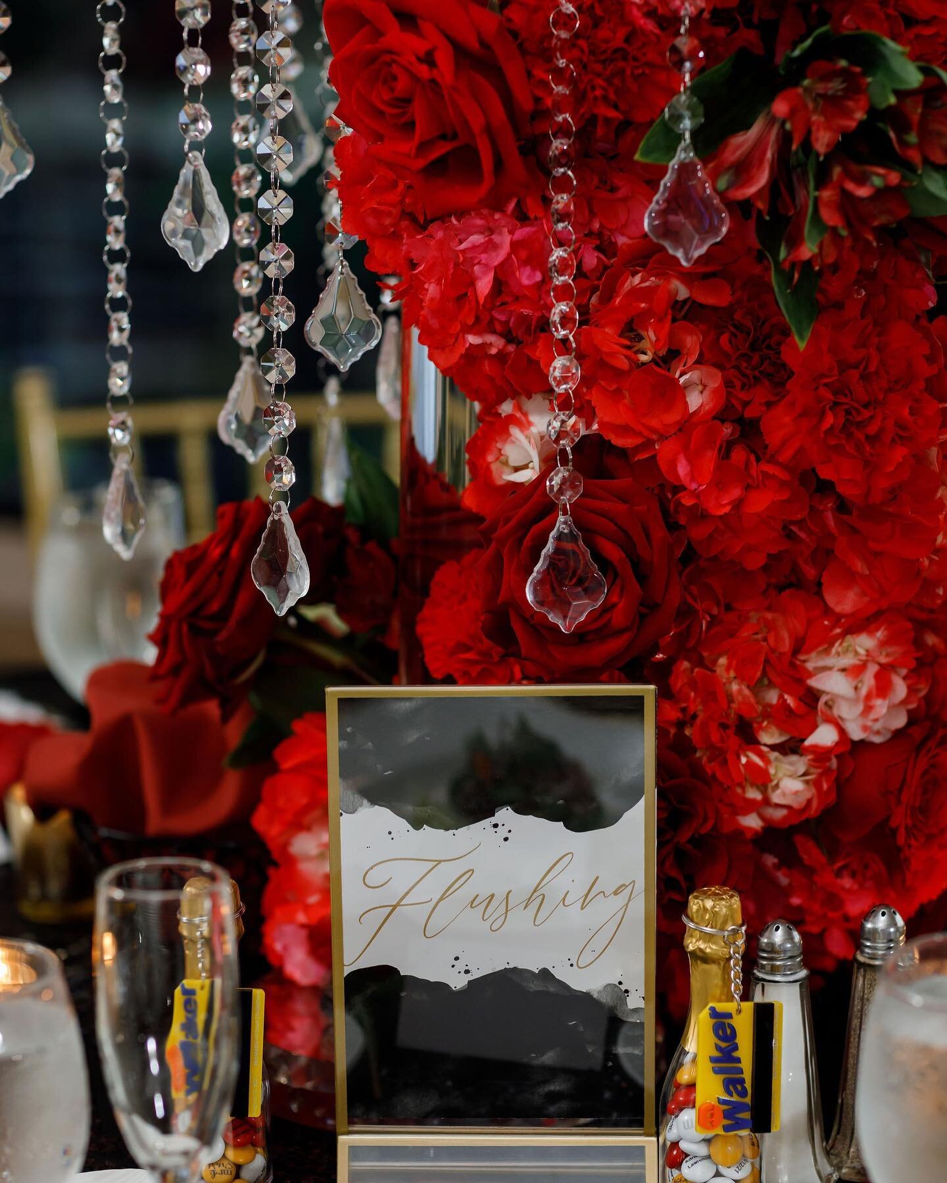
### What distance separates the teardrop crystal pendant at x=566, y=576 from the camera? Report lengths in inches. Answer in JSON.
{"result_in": 31.9}

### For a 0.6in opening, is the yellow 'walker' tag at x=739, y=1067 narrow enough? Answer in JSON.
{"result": false}

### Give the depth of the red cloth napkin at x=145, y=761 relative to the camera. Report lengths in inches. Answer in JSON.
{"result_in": 42.0}

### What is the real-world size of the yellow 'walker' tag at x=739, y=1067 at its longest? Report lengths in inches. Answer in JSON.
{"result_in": 2.0}

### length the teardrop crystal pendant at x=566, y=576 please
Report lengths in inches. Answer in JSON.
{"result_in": 2.1}

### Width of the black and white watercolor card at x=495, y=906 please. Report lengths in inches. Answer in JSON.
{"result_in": 5.1}

